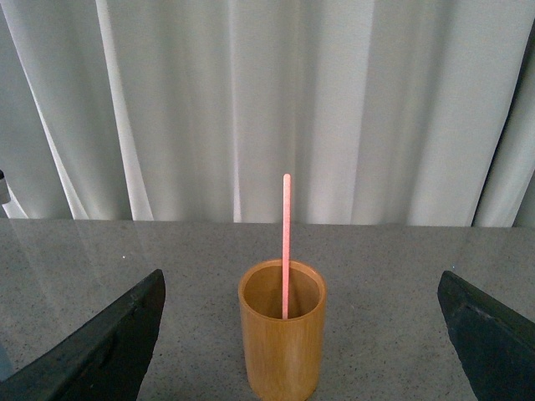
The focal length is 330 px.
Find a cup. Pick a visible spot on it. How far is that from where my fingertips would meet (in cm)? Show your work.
Where the fingertips would meet: pixel (294, 279), depth: about 10.0 cm
Cup: pixel (282, 348), depth: about 29.6 cm
Ahead = object depth - fingertip depth = 29.6 - 10.0 = 19.6 cm
Right of the fingertips: about 0.5 cm
Down from the fingertips: about 10.6 cm
Straight-line distance = sqrt(ahead^2 + right^2 + down^2) = sqrt(19.6^2 + 0.5^2 + 10.6^2) = 22.3 cm
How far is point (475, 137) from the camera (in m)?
0.55
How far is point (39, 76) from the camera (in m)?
0.51
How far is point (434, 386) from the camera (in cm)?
36.3
